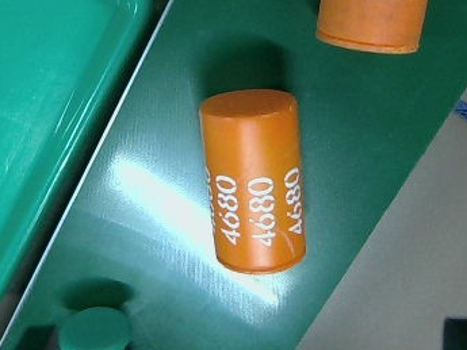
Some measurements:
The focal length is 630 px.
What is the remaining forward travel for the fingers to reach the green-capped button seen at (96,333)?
17.1 centimeters
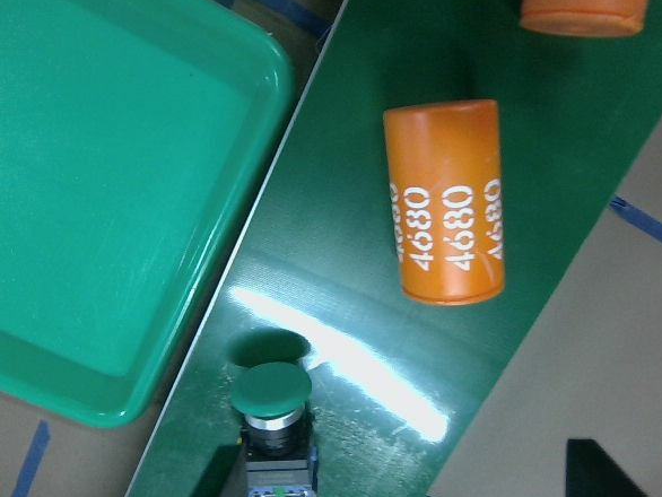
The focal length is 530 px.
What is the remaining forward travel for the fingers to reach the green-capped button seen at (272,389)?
8.9 centimeters
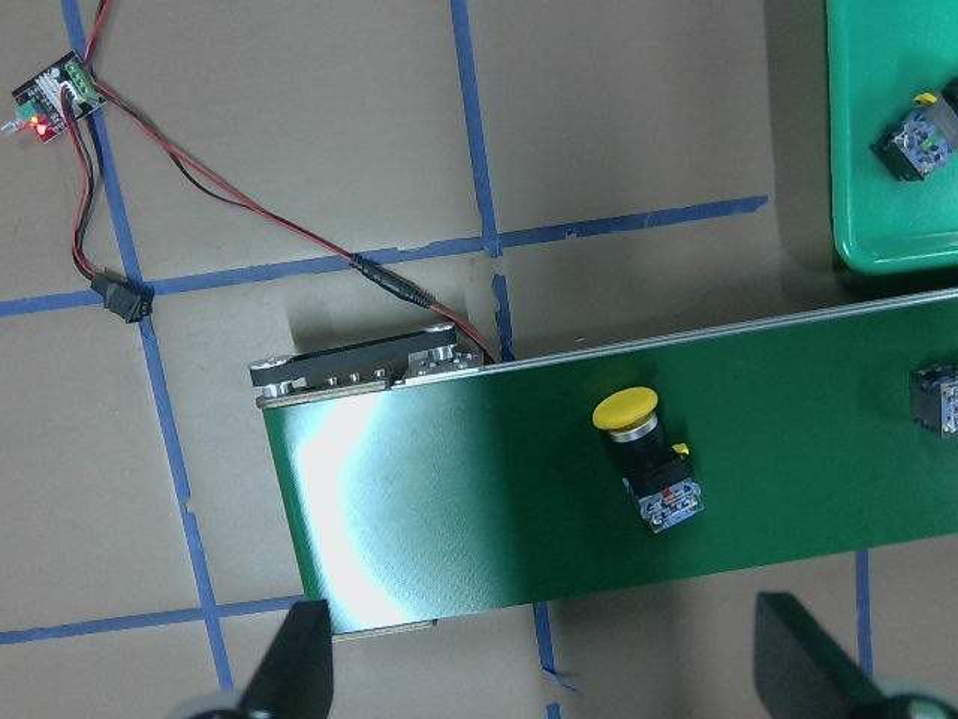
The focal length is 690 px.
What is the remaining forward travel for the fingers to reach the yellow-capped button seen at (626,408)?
24.0 centimeters
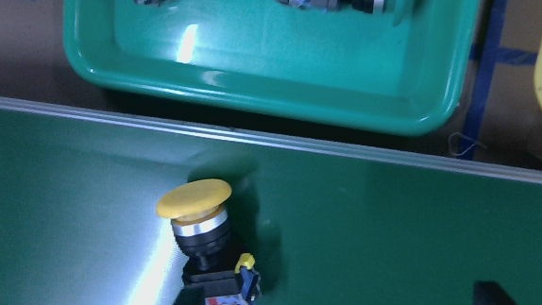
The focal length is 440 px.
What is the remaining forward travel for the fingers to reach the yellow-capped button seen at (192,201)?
5.9 centimeters
